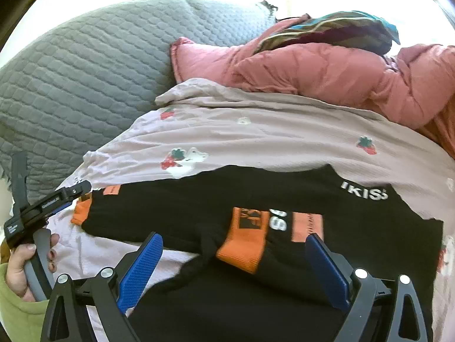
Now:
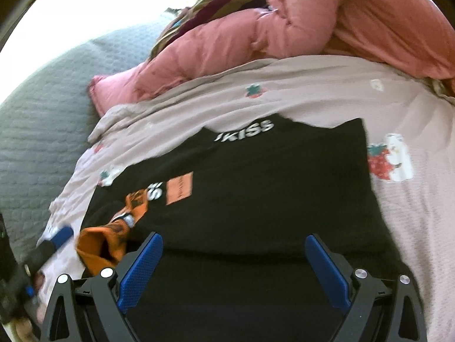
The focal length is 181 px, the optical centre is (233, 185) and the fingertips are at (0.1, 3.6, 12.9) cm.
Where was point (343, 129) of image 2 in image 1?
[430, 225]
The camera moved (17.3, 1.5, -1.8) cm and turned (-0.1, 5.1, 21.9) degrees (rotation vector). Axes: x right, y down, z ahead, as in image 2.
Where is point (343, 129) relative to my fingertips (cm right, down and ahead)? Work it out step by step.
In image 1: (430, 225)
Lens distortion: too large to triangulate
Depth by eye ≈ 19.9 cm
Right of the camera ≈ 14.5 cm
Down from the camera ≈ -7.4 cm
From the fingertips = (right, down, depth) - fingertips = (14.5, -7.4, 19.9) - (0.1, 3.6, 12.9) = (14.4, -11.0, 7.0) cm
Between the fingers? no
